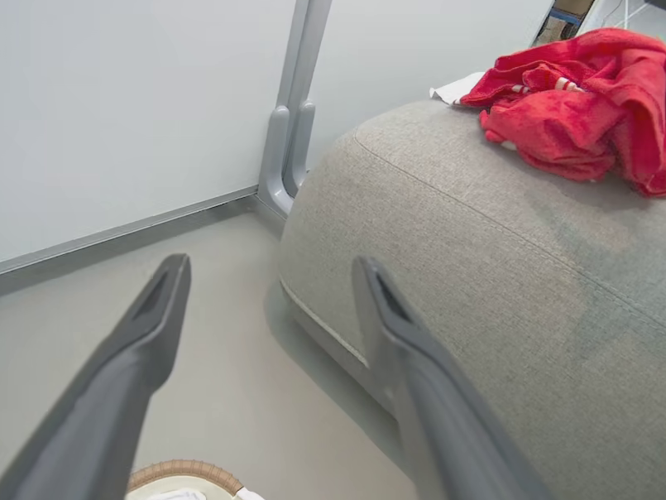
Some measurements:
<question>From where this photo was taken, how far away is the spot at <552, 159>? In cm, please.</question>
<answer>40.0</answer>
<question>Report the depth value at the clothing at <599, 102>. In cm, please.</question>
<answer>37.8</answer>
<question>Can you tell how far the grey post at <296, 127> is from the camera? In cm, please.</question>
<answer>76.5</answer>
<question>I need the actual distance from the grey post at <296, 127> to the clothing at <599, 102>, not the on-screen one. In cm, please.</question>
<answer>49.7</answer>
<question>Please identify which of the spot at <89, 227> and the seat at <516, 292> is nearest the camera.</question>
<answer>seat at <516, 292></answer>
